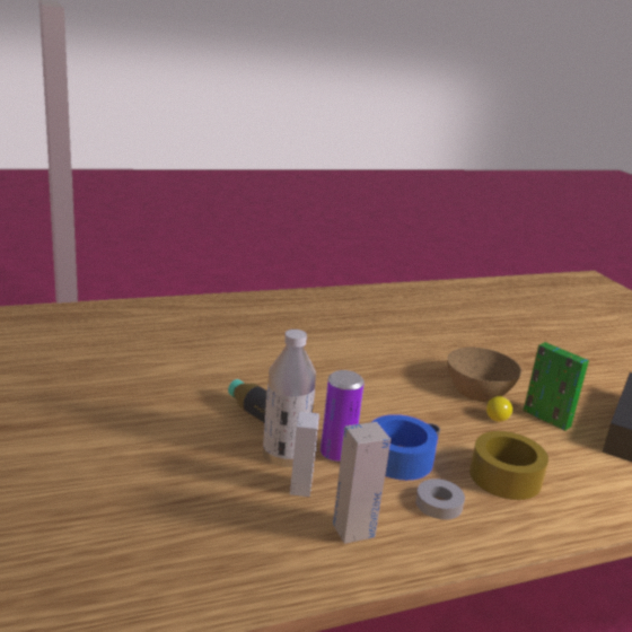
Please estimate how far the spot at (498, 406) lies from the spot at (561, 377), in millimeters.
116 mm

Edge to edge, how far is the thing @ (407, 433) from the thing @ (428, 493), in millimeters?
27 mm

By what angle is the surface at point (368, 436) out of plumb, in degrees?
88 deg

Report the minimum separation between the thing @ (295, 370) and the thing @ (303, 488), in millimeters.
28 mm

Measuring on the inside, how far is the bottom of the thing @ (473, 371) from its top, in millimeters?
53 mm

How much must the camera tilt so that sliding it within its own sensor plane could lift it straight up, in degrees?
24 deg

